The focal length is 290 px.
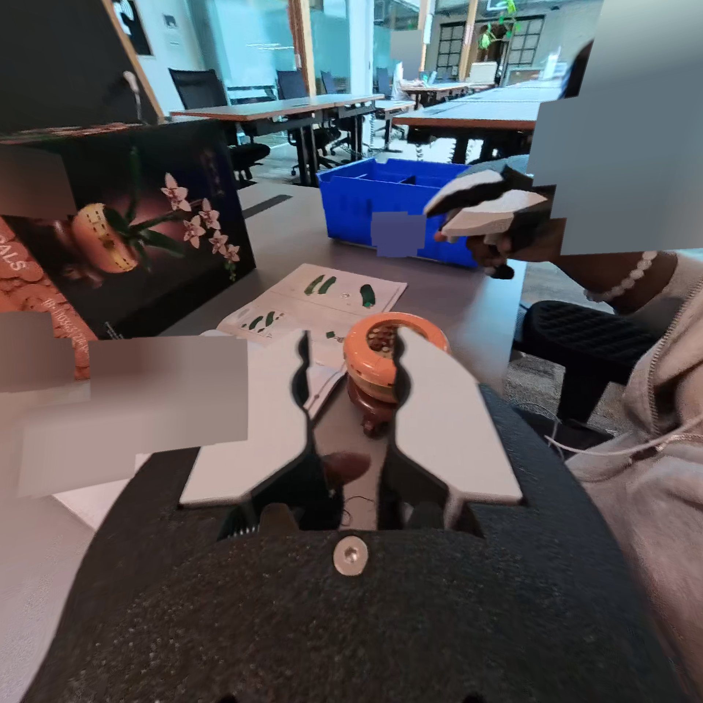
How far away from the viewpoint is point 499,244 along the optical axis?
27.1 centimetres

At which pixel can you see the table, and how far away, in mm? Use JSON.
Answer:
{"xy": [437, 304], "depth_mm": 387}

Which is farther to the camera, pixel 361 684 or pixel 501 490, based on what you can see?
pixel 501 490

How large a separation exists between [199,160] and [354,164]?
12.30 inches

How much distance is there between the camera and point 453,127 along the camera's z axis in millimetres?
1517

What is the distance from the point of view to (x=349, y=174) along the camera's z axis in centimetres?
55.6

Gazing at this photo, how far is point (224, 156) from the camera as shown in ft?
1.194

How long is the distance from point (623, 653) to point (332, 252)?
52.5cm

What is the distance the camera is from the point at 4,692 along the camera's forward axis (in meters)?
0.143

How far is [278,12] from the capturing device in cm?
441.9

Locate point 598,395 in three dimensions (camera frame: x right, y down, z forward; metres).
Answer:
(0.356, 0.064, 0.426)

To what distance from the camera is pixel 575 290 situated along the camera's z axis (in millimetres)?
1693

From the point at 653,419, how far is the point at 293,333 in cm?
29.0

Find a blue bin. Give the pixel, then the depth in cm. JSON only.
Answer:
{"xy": [380, 201], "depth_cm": 44.4}

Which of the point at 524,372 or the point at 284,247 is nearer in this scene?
the point at 284,247

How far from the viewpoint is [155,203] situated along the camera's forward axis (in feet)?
1.001

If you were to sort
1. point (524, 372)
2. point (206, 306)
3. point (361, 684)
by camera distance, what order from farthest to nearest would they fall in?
point (524, 372) > point (206, 306) > point (361, 684)

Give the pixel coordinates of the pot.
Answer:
(384, 361)

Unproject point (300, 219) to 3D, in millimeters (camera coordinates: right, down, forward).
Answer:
(-111, -285, 638)

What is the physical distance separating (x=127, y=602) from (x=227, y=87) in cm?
628.0
